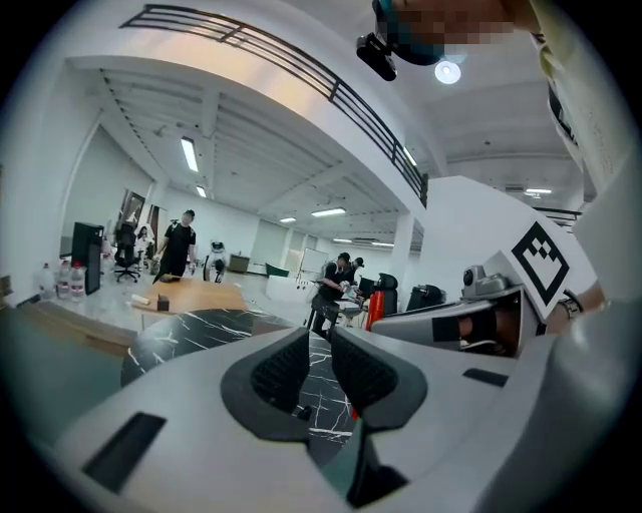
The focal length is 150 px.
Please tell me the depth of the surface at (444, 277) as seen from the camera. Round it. 299 centimeters
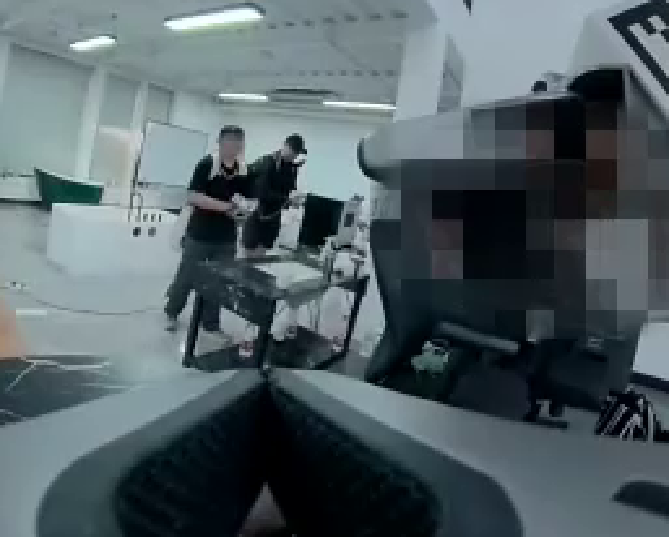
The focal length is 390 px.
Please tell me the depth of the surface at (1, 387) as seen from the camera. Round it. 51 centimeters
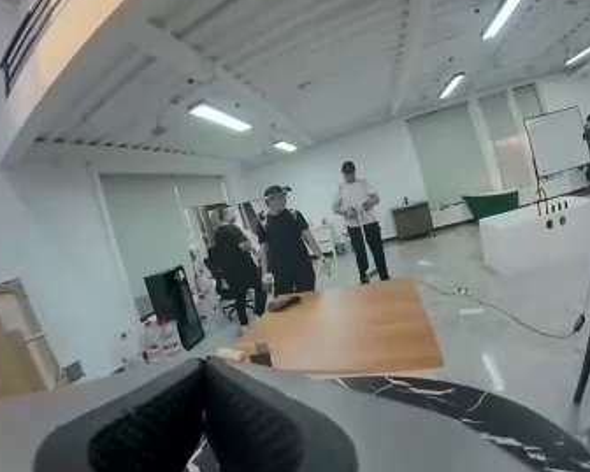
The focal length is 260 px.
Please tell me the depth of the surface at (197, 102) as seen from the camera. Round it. 230 centimeters
